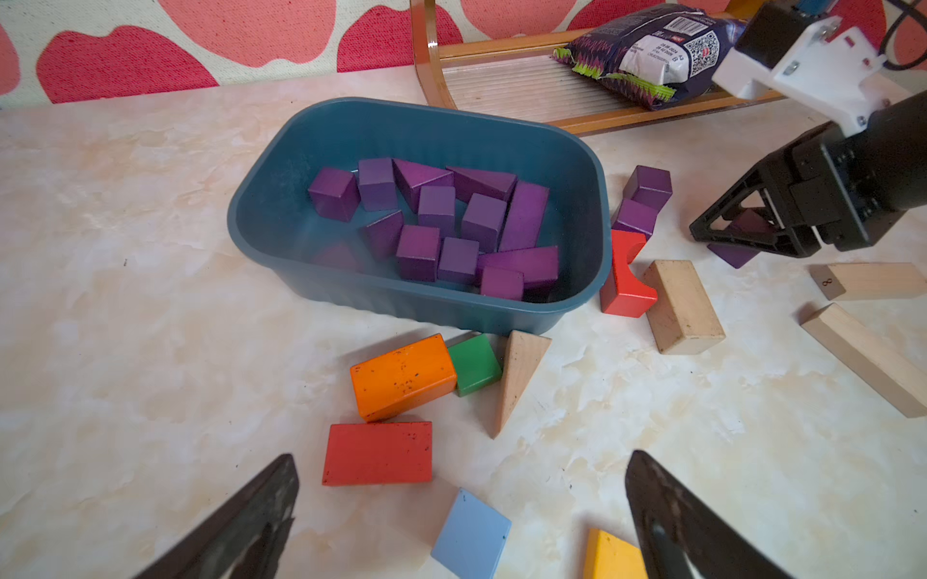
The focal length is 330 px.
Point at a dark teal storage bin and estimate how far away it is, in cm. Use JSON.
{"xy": [343, 131], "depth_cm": 27.7}
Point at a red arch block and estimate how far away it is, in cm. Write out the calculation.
Location: (625, 298)
Edges: (625, 316), (636, 232)
Size in pixels = sqrt((636 - 625)^2 + (316 - 232)^2) = 85 px
True size ≈ 6.3 cm
Distance = focal length * true size / size in pixels = 330 * 6.3 / 85 = 24.5 cm
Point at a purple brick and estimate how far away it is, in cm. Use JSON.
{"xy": [333, 189], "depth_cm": 26.5}
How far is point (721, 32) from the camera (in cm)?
31.5
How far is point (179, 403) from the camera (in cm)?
20.8
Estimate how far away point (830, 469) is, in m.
0.201
